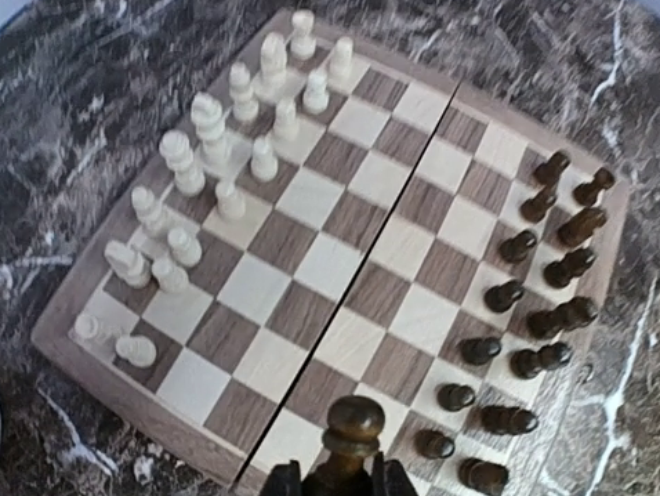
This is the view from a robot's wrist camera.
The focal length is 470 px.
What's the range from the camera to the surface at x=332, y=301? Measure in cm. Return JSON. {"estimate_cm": 25.0}
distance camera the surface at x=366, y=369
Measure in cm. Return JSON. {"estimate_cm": 23.9}
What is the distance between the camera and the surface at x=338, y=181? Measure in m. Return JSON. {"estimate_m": 0.274}
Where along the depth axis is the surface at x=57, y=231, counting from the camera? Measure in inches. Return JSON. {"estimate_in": 11.1}
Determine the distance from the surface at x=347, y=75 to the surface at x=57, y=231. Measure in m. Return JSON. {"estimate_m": 0.220}
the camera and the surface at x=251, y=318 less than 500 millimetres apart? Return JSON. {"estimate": true}
